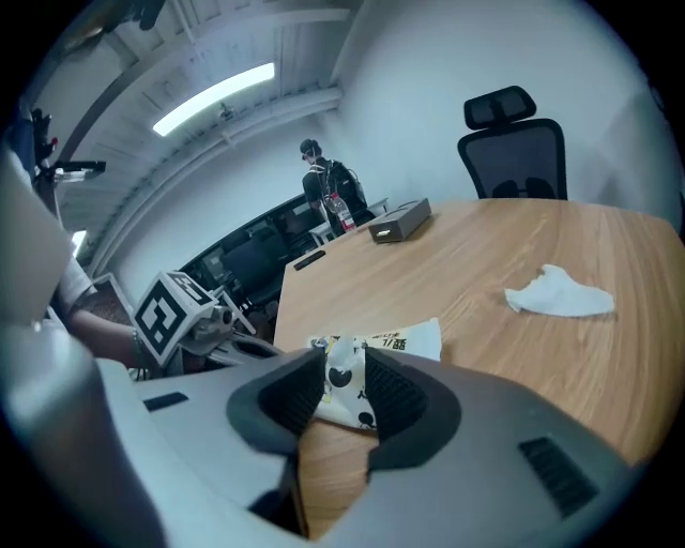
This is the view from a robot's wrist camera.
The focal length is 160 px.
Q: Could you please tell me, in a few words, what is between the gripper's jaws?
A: A white packet with a cartoon print
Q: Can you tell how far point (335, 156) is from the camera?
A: The camera depth at point (335, 156) is 248.0 cm.
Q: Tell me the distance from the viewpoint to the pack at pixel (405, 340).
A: Relative to the camera, the pack at pixel (405, 340) sits at a depth of 14.5 cm.
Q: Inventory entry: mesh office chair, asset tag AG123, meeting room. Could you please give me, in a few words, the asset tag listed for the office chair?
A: Asset tag AG123
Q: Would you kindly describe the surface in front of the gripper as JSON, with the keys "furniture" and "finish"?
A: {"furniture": "table", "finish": "light wood grain"}
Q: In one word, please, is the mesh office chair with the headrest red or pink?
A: Black
